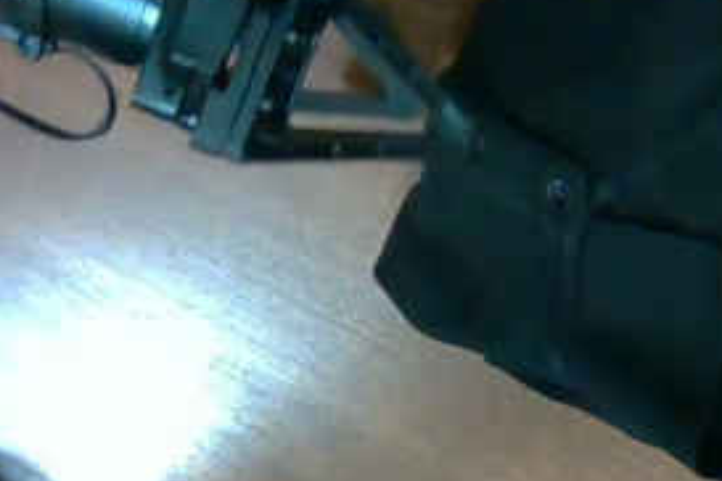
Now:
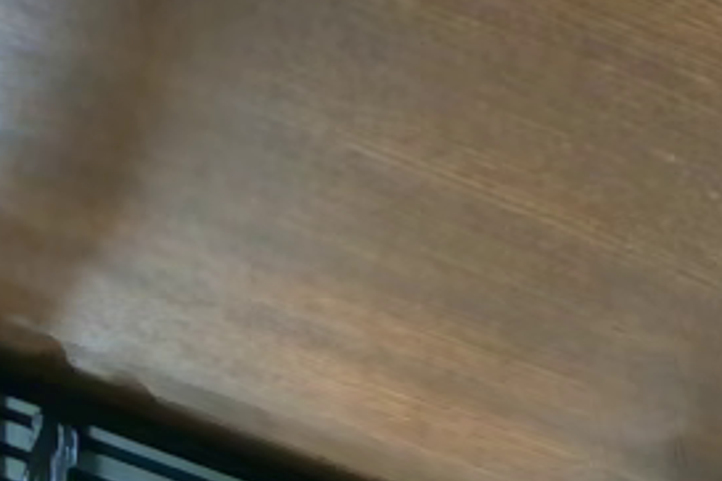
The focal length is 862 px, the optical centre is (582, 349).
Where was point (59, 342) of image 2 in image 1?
out of view
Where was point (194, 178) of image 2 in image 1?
out of view
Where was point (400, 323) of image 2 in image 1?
out of view
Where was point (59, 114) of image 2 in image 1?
[315, 453]
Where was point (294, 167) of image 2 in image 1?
out of view
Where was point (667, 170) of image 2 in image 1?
out of view
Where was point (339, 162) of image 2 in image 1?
out of view
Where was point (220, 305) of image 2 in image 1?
out of view
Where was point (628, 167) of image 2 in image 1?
out of view
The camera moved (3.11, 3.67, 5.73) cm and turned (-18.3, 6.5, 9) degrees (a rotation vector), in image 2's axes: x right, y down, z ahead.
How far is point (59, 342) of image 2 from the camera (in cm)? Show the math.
In image 1: out of view, so can't triangulate
Depth ≈ 38.3 cm
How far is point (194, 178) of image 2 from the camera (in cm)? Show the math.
In image 1: out of view, so can't triangulate
Depth ≈ 34.0 cm
